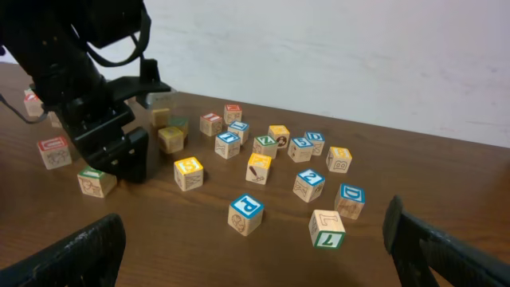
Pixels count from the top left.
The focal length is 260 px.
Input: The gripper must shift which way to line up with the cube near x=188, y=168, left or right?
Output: left
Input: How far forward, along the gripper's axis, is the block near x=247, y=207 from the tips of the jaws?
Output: 16.6 centimeters
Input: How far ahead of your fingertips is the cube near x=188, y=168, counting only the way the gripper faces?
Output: 22.3 centimeters
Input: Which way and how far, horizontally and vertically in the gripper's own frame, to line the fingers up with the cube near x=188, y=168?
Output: 8.6 centimeters to the left / 10.2 centimeters down
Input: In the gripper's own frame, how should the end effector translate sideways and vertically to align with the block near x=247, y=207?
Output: 0.7 centimeters to the left / 11.9 centimeters down
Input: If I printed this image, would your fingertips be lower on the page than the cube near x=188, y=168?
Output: yes
